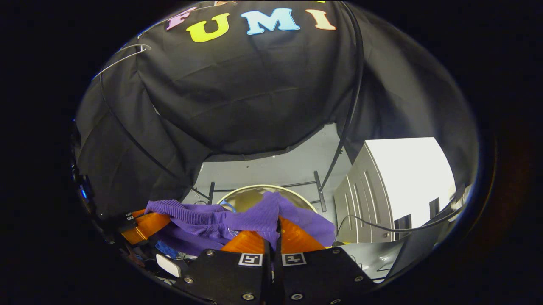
A string stretched from pixel (337, 106) to pixel (243, 156) would measure 105.9 centimetres.
Pixel (247, 238) and pixel (160, 183) sit about 118.6 centimetres from each other.
The real-world distance between pixel (226, 93) and pixel (191, 150) is approximately 65.7 centimetres.
